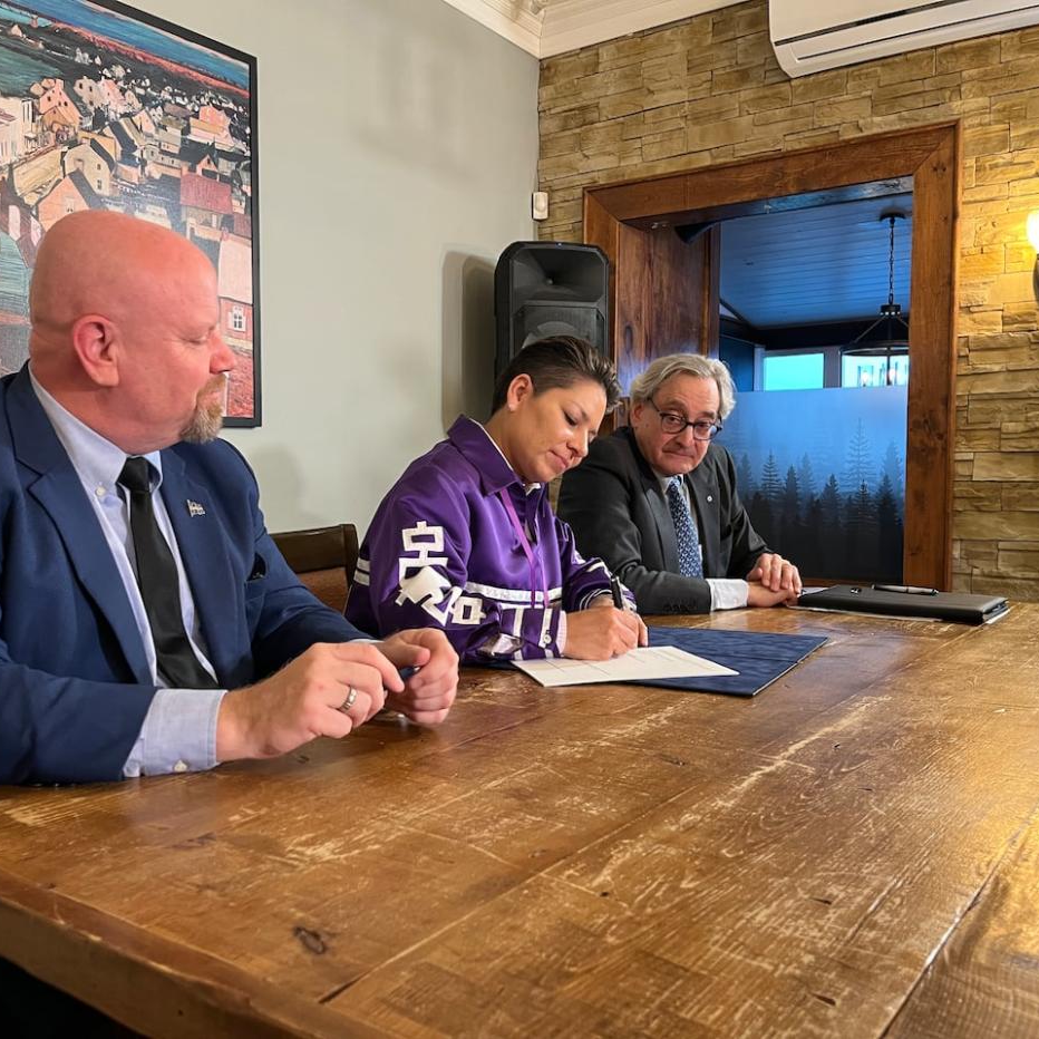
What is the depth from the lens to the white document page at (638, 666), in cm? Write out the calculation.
Edge pixels: (512, 663), (735, 675)
Physical size across the line of sight ≈ 31.0 cm
Size in the image = √((735 - 512)² + (675 - 663)²) = 223 px
Focal length ≈ 980 px
Distance = focal length · physical size / size in the image = 980 · 31.0 / 223 = 136.2 cm
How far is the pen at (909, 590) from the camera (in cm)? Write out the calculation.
Edge pixels: (872, 587), (939, 592)
Physical size across the line of sight ≈ 14.4 cm
Size in the image = √((939 - 872)² + (592 - 587)²) = 67 px
Distance = focal length · physical size / size in the image = 980 · 14.4 / 67 = 210.6 cm
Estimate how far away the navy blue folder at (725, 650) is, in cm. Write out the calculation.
Edge pixels: (649, 630), (828, 641)
Physical size across the line of sight ≈ 27.5 cm
Size in the image = √((828 - 649)² + (641 - 630)²) = 179 px
Distance = focal length · physical size / size in the image = 980 · 27.5 / 179 = 150.6 cm
